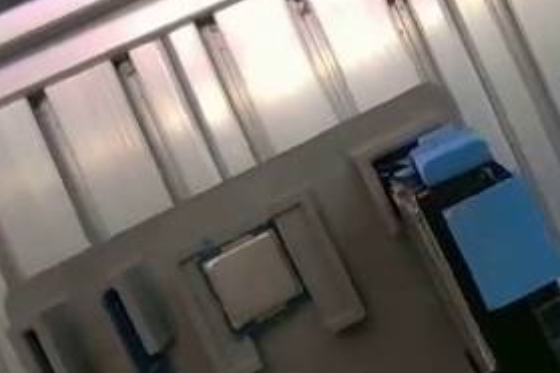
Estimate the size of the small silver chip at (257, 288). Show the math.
Actual size ≈ 3.3 cm
Edge pixels: (235, 243), (270, 314)
Size in the image = √((270 − 235)² + (314 − 243)²) = 79 px
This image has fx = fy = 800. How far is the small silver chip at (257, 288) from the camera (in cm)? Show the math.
Distance from the camera = focal length × actual size / size in the image = 800 × 3.3 / 79 = 33.4 cm
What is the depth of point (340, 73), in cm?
35.1
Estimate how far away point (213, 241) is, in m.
0.331
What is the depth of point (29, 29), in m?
0.343
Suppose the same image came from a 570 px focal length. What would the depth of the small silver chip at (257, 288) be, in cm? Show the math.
Distance from the camera = focal length × actual size / size in the image = 570 × 3.3 / 79 = 23.8 cm
